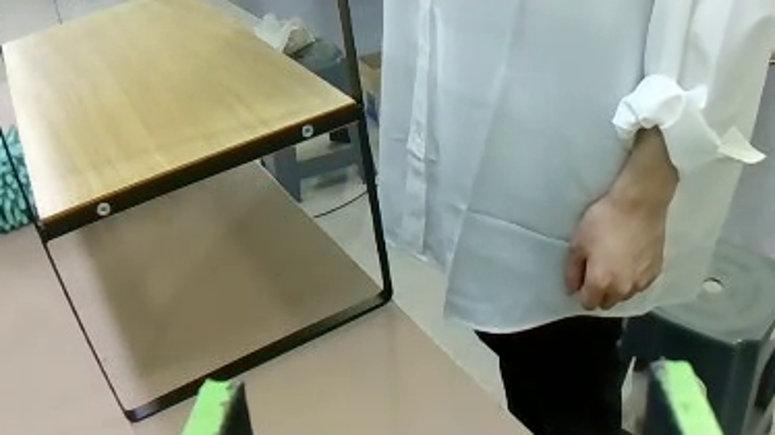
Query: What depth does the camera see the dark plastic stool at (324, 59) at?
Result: About 230.4 cm
